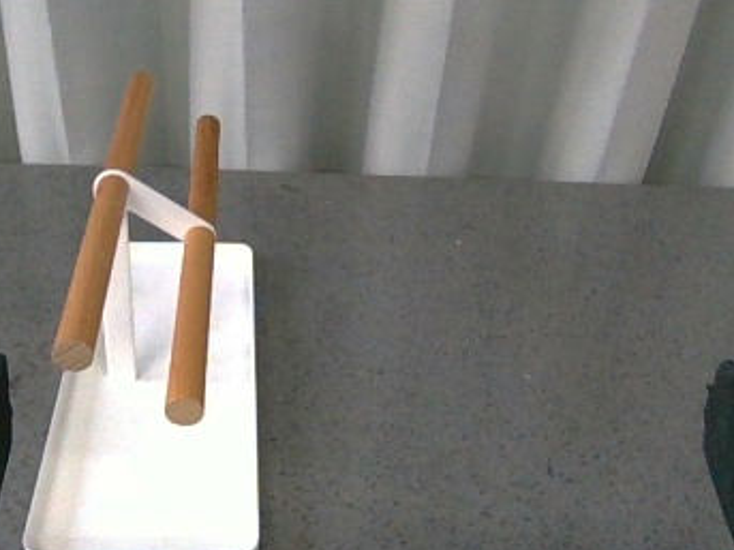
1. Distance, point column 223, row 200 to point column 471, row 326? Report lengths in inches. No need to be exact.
Somewhere around 9 inches.
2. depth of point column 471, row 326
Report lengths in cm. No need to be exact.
That's 56 centimetres.
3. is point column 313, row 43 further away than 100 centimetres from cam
No
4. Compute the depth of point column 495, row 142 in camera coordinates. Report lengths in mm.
Close to 727 millimetres.
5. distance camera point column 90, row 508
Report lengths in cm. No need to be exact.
About 41 centimetres.
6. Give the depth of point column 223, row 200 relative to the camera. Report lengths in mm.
It's 656 millimetres away.
